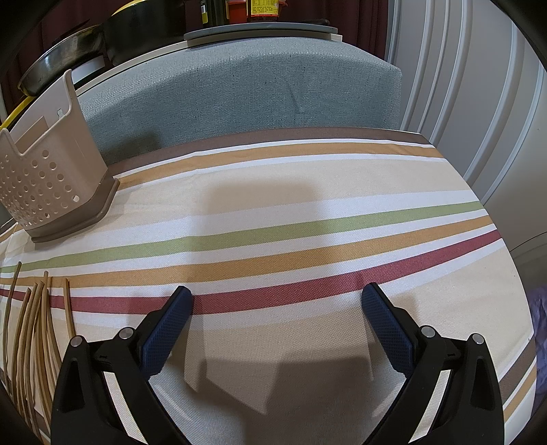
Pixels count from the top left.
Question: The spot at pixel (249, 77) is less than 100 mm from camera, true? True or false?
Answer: false

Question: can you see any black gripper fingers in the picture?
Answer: yes, at the bottom edge

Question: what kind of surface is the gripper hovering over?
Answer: it's over a surface covered with a cream striped cloth.

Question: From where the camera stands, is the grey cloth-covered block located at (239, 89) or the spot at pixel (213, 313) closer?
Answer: the spot at pixel (213, 313)

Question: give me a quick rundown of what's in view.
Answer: a black two-fingered gripper reaches over a cream cloth with coloured stripes, and the middle of the cloth is empty. a beige holed basket and some thin brown sticks are on the left. a blue-grey fabric-covered shape sits behind, with a pan and other dark items beyond it.

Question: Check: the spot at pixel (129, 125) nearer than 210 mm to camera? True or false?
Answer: false

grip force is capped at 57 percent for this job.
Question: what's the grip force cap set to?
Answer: the grip force cap is 57 percent.

